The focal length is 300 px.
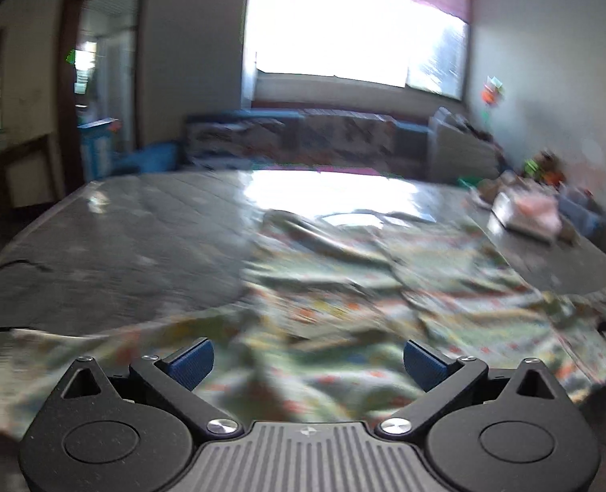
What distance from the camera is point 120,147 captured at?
10.161 ft

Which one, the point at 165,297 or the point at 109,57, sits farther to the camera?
the point at 109,57

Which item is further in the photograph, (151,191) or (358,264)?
(151,191)

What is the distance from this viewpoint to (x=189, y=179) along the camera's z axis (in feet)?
1.86

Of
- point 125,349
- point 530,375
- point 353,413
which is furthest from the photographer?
point 125,349

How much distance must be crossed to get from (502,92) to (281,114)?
5.729 ft

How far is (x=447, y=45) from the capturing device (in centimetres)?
229.0

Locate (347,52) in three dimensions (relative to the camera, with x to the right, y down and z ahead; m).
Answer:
(0.399, -1.813, 2.340)

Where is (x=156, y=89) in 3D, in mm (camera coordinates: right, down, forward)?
(-1029, -1123, 1711)

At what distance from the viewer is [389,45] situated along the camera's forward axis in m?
2.31

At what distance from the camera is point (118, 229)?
36.4 centimetres

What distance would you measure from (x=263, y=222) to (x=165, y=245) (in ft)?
0.41

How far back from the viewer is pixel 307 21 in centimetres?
216.7

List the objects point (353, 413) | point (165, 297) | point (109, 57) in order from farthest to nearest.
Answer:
point (109, 57) > point (165, 297) > point (353, 413)

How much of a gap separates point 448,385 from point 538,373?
0.108 ft

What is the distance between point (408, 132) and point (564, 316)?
188.1 cm

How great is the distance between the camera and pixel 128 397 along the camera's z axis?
3.04 inches

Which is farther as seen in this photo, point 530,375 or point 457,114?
point 457,114

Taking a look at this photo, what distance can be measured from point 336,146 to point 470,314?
168.4 centimetres

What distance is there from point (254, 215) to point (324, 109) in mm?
2024

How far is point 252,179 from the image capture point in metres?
0.57

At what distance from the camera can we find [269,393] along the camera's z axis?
0.16 meters

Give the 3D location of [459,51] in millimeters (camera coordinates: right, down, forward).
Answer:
(1597, -2080, 2314)
